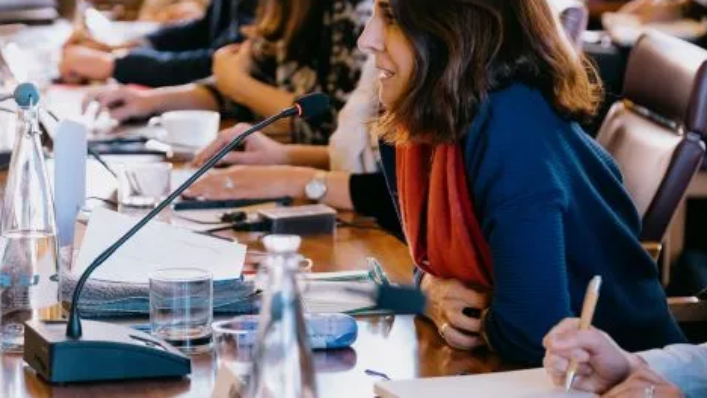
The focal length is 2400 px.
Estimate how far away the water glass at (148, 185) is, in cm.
333.5
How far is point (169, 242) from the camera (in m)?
2.670
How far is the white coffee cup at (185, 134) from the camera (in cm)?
399.7
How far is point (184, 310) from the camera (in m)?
2.389
